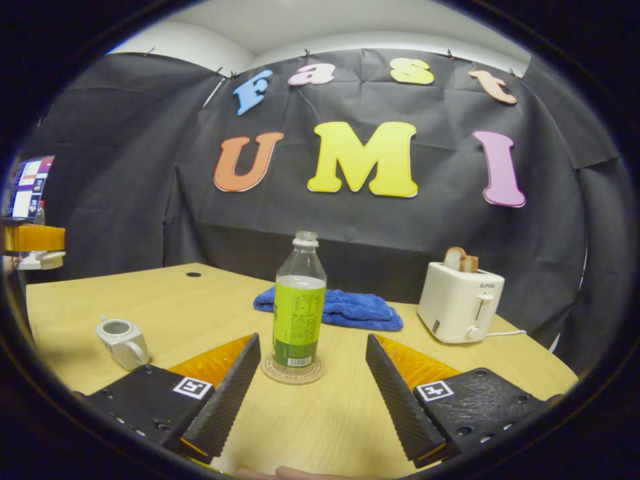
<question>Find a coaster and give the pixel. If something is missing from the image, reply null.</question>
<answer>292,375</answer>
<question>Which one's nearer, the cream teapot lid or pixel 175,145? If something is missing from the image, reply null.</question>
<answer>null</answer>
<question>From pixel 189,164, how far is pixel 137,255? No need to be exact.</question>
<answer>Approximately 61 centimetres</answer>
<question>Give the pixel coordinates of a bottle. If something is missing from the image, reply null.</question>
<answer>299,310</answer>
